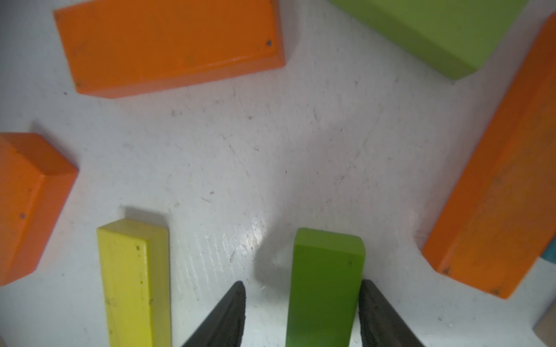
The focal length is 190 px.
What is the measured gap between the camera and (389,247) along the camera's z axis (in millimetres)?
88

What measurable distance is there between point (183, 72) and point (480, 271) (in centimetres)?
13.2

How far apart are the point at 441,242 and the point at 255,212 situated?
0.260 feet

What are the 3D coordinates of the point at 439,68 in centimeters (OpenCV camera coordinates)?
(5.5, -3.7, 7.0)

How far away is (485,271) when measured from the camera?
2.88 inches

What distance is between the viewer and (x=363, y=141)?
0.266ft

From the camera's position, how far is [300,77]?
3.12 inches

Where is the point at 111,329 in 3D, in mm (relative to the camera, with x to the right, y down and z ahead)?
(-97, 78, 108)

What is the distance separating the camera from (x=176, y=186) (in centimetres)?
9.8

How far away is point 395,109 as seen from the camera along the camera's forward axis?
7.7cm

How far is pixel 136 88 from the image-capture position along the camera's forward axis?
0.08 m

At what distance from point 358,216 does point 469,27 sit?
0.231ft

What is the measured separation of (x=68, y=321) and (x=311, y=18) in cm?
21.8

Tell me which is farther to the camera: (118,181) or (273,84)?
(118,181)

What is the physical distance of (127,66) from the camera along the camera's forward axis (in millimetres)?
75

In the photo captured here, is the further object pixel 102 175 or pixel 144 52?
pixel 102 175
